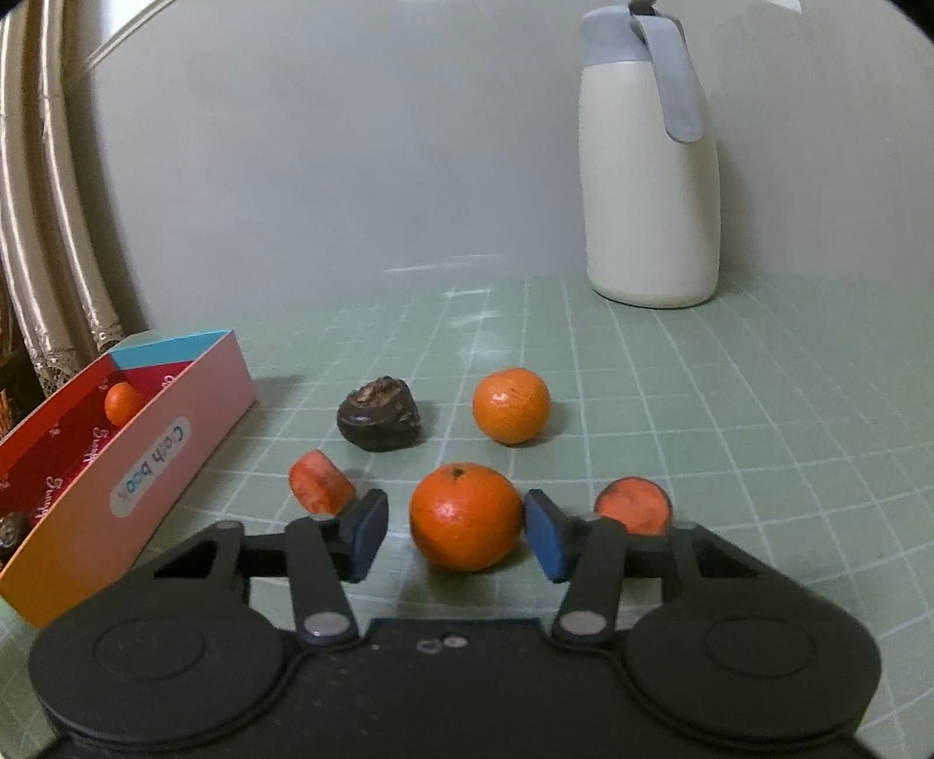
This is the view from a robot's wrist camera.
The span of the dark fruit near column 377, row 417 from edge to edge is 0.043 metres.
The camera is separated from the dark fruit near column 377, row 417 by 0.218 metres.
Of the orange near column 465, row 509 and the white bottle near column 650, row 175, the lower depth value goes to the orange.
